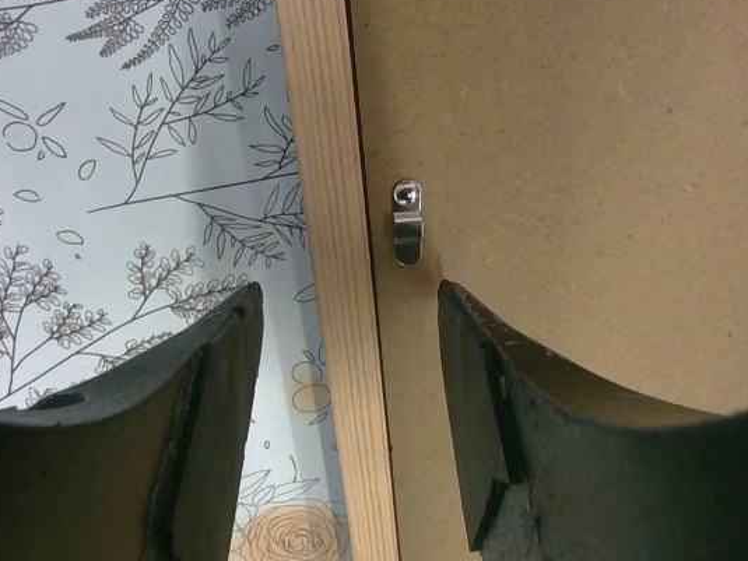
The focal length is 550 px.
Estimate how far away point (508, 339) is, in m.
0.10
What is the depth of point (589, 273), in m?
0.16
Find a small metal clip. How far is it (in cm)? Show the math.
Location: (406, 193)
Edge pixels: (406, 179), (409, 263)
Apparent span = √((409 - 406)² + (263 - 179)²) = 84 px
Physical span ≈ 2.4 cm
Depth = focal length × physical span / apparent span = 550 × 2.4 / 84 = 15.7 cm
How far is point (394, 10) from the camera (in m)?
0.13
